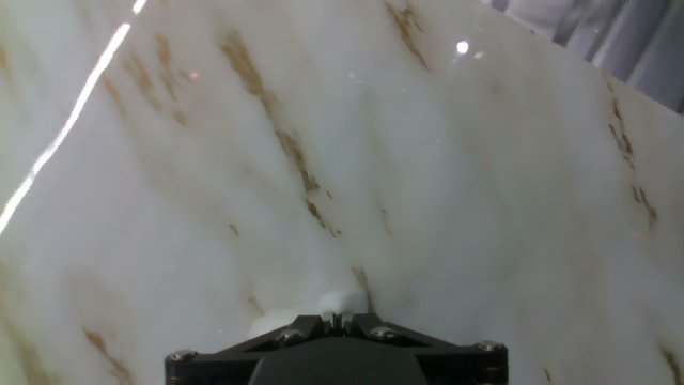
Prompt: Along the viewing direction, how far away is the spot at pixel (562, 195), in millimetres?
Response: 271 mm

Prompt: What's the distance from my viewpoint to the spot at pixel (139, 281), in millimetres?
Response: 272 mm

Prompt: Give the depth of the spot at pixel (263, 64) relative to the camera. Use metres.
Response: 0.273 m

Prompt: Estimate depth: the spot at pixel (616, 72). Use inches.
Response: 10.8 in

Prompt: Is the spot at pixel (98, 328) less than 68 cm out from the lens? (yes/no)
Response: Yes

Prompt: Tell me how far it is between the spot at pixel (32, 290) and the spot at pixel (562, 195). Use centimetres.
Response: 30.2 cm

